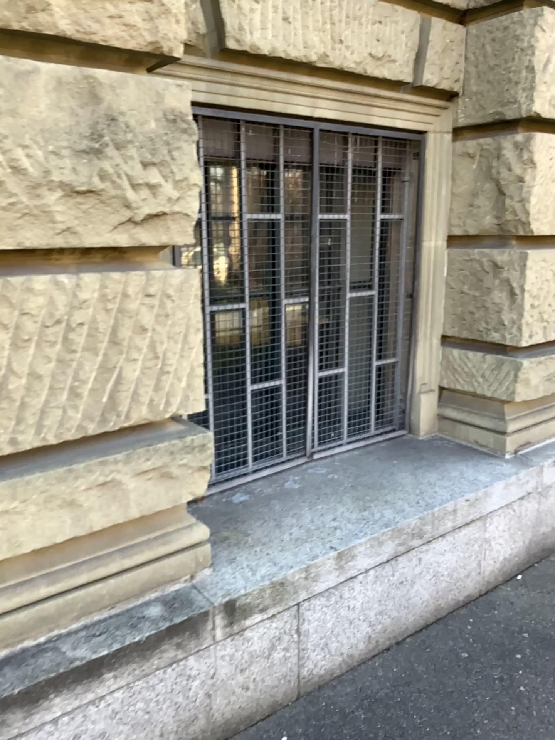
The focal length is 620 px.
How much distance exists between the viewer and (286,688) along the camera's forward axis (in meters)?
2.14

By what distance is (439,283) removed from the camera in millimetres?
3150

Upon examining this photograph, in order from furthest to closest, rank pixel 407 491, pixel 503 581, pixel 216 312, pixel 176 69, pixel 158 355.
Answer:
pixel 503 581 → pixel 407 491 → pixel 216 312 → pixel 176 69 → pixel 158 355

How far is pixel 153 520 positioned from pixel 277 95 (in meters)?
1.67

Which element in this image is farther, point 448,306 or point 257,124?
point 448,306

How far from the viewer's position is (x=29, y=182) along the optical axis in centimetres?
148

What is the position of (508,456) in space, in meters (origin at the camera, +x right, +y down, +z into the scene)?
(1.14, 0.46, 3.03)

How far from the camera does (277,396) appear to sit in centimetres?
284

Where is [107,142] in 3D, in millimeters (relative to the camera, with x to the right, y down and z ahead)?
(-431, -561, 1576)

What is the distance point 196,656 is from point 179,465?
586mm

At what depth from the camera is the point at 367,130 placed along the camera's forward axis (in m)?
2.78

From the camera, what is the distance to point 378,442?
323 centimetres

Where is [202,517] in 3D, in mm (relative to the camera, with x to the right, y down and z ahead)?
(-287, 603, 2396)

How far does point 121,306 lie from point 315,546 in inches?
43.2

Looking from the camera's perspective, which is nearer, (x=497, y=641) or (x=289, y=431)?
(x=497, y=641)

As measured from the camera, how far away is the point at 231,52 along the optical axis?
7.13ft

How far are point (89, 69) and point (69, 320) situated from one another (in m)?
0.65

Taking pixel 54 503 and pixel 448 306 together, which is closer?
pixel 54 503

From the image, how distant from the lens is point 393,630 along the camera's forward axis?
2479mm

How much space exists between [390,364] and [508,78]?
55.7 inches

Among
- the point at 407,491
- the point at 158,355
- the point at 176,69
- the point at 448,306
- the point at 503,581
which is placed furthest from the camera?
the point at 448,306

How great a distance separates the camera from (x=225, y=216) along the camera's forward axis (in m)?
2.45

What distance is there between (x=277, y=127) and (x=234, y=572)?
175cm
